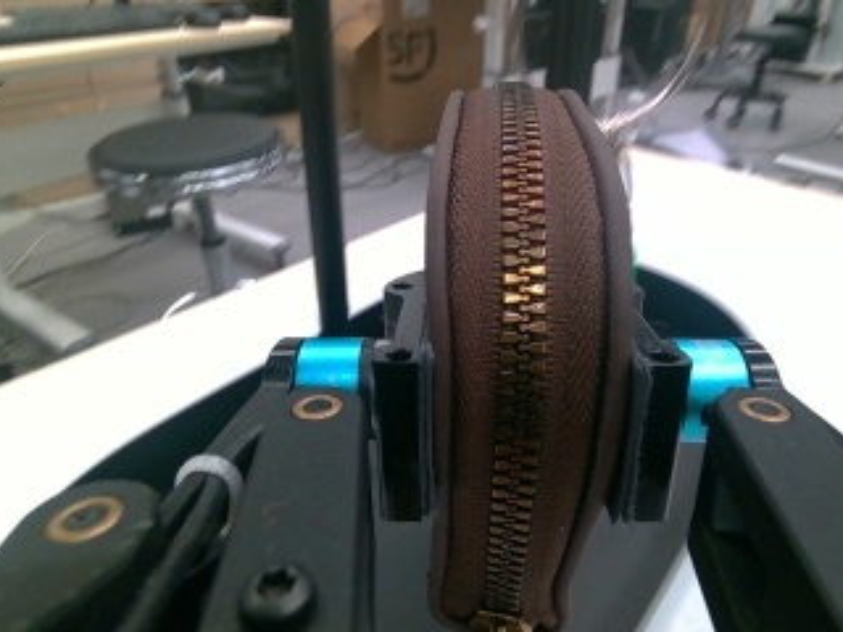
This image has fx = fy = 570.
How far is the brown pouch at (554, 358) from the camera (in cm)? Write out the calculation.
True span: about 2.6 cm
Edges: (435, 358), (628, 358)
Span in the image = 628 - 435 = 193 px
Depth = focal length * true span / span in the image = 570 * 2.6 / 193 = 7.7 cm
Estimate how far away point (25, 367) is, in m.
1.284
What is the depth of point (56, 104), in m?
1.616
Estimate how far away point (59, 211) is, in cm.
194.8
